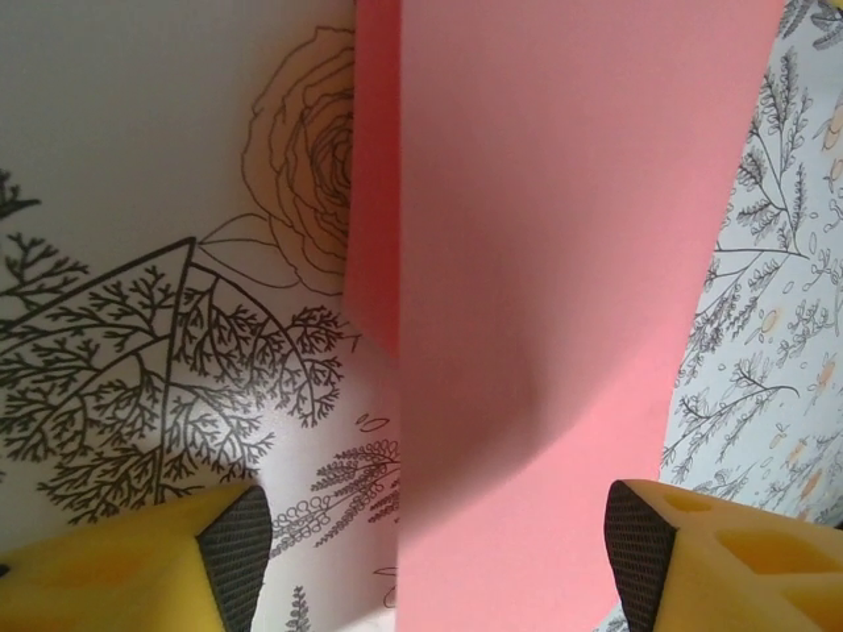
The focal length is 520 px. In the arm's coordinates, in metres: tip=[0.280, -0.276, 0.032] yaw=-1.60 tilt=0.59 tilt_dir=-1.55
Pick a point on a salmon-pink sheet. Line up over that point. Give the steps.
Salmon-pink sheet: at (574, 128)
Going straight down, the gripper lands at: (409, 475)
Offset right in the picture: about 0.040 m
Offset up in the picture: about 0.062 m
Picture right, in the arm's axes = (cos(yaw), sin(yaw)) = (cos(-1.60), sin(-1.60)) = (-0.029, -1.000)
Picture up, in the arm's axes = (-sin(yaw), cos(yaw)) = (1.000, -0.029)
Move = offset right * picture right + offset up * picture up = 0.040 * (-0.029, -1.000) + 0.062 * (1.000, -0.029) = (0.061, -0.042) m
Target = tip + move = (0.280, -0.276) + (0.061, -0.042) = (0.341, -0.318) m
Distance to move = sqrt(0.061^2 + (-0.042)^2) = 0.074 m
Lined up before moving (within 0.02 m)? 0.074 >= 0.02, so no
